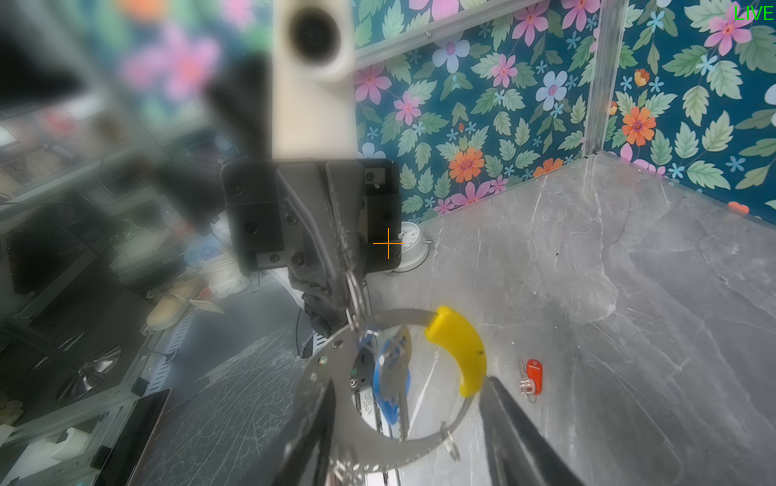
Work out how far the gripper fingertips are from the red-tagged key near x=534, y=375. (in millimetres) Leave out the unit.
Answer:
383
